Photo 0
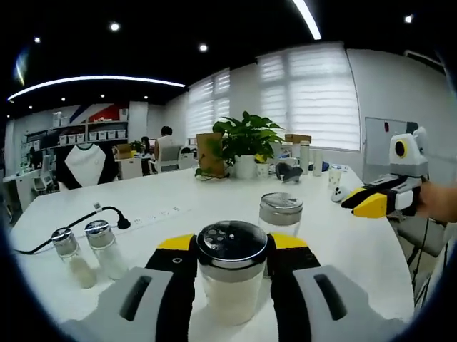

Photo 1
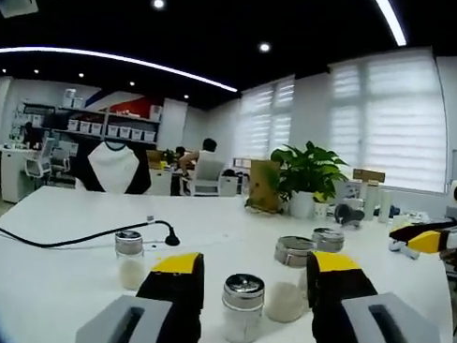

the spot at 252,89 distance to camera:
4.08 metres.
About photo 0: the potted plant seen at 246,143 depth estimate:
0.75 metres.
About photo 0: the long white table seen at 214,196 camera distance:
0.54 metres.
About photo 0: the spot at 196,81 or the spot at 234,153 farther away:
The spot at 196,81.
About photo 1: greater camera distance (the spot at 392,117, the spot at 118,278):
The spot at 392,117.
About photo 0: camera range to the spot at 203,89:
3.48 metres.
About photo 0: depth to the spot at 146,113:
4.27 metres.
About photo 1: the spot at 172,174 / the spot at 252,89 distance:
2.62 metres.
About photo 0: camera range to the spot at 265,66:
2.27 metres.
